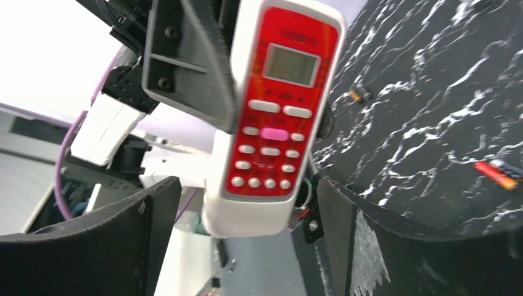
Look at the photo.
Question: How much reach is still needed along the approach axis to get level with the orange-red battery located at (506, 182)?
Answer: Roughly 2.5 in.

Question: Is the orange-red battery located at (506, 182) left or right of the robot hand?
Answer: Should be right.

